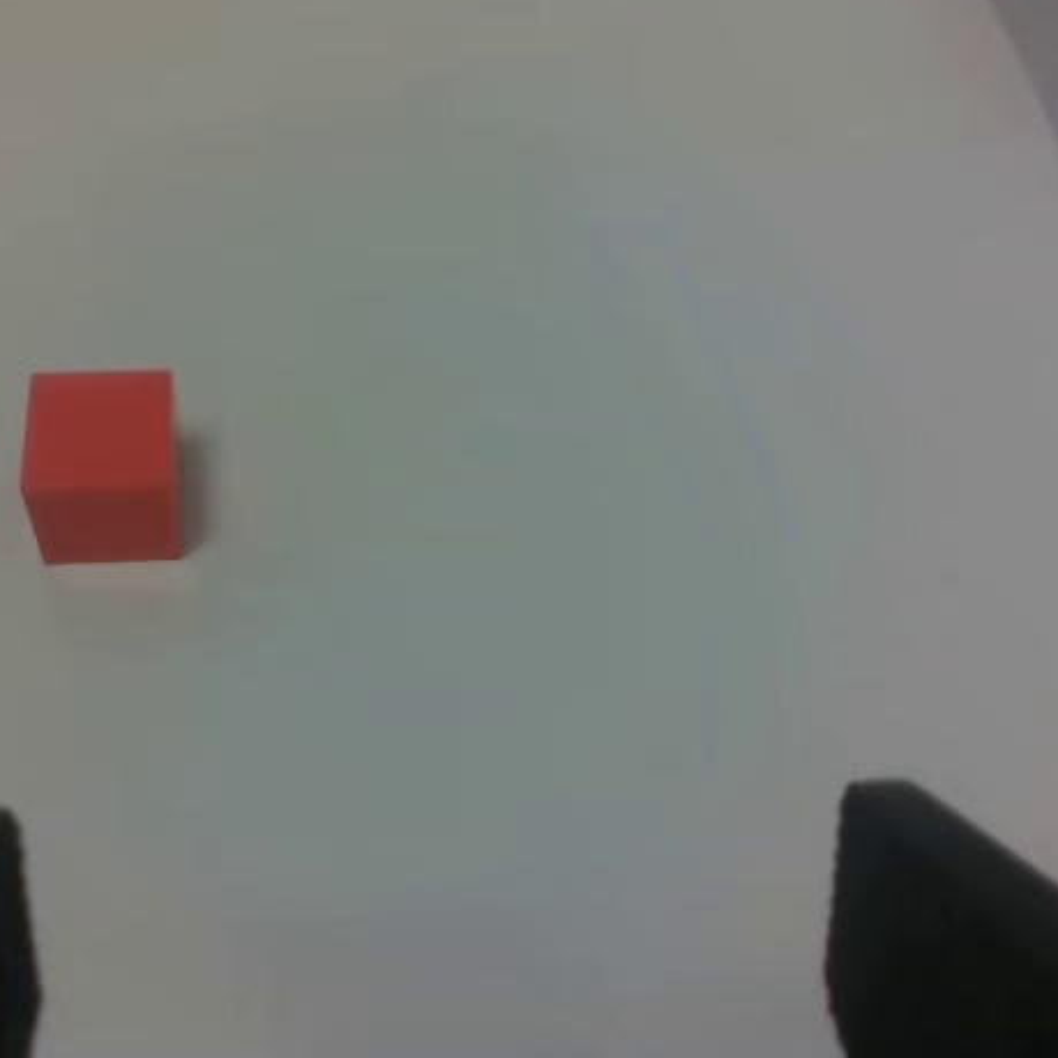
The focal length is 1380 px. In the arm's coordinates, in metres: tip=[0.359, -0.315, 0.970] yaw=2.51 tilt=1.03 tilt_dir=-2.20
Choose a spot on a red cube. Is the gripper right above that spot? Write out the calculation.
Red cube: at (104, 466)
Spot straight below the gripper: below the image
Offset right in the image ≈ -0.076 m
Offset up in the image ≈ 0.191 m
Image right, in the arm's axes = (cos(yaw), sin(yaw)) = (cos(2.51), sin(2.51)) = (-0.807, 0.590)
Image up, in the arm's axes = (-sin(yaw), cos(yaw)) = (-0.590, -0.807)
Move = offset right × image right + offset up × image up = -0.076 × (-0.807, 0.590) + 0.191 × (-0.590, -0.807) = (-0.051, -0.199) m
New position = tip + move = (0.359, -0.315) + (-0.051, -0.199) = (0.308, -0.514) m
Distance to move = √((-0.051)² + (-0.199)²) = 0.205 m
Lined up (within 0.02 m)? 0.205 ≥ 0.02, so no
